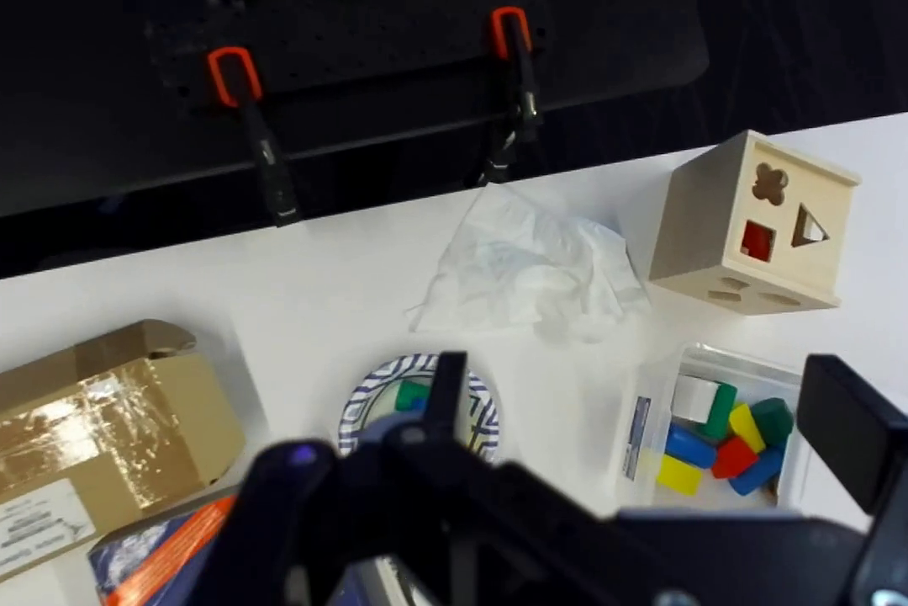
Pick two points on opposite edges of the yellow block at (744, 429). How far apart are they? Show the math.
True size ≈ 5.8 cm
Endpoints: (734, 407), (755, 452)
Size in pixels = √((755 − 734)² + (452 − 407)²) = 50 px
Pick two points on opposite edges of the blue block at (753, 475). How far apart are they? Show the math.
True size ≈ 7.2 cm
Endpoints: (735, 492), (782, 451)
Size in pixels = √((782 − 735)² + (492 − 451)²) = 62 px
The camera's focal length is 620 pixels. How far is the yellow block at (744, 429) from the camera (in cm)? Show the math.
Distance = focal length × true size / size in pixels = 620 × 5.8 / 50 = 71.9 cm
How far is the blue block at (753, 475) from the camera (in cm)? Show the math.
Distance = focal length × true size / size in pixels = 620 × 7.2 / 62 = 72.0 cm
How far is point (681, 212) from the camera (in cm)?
68.3
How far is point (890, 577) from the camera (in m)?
0.07
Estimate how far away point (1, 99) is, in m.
0.42
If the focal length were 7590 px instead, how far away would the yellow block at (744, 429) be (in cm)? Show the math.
Distance = focal length × true size / size in pixels = 7590 × 5.8 / 50 = 880.4 cm
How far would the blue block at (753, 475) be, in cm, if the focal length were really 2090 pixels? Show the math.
Distance = focal length × true size / size in pixels = 2090 × 7.2 / 62 = 242.7 cm
